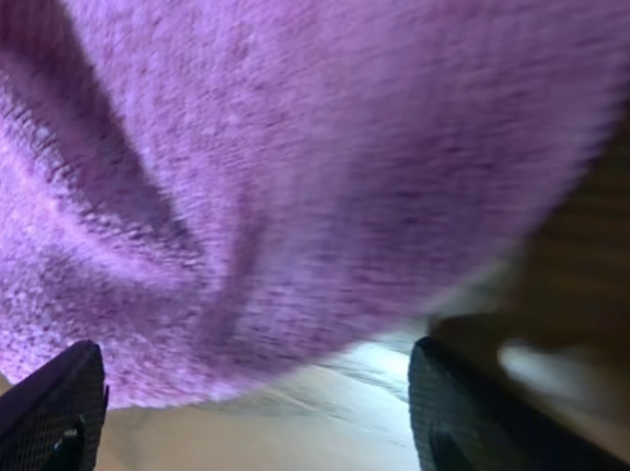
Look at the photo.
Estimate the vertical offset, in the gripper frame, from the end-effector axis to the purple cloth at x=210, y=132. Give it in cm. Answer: up 3.6
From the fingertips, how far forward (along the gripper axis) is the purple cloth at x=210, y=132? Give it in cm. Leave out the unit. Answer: 4.2
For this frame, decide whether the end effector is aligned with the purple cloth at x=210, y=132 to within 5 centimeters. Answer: yes
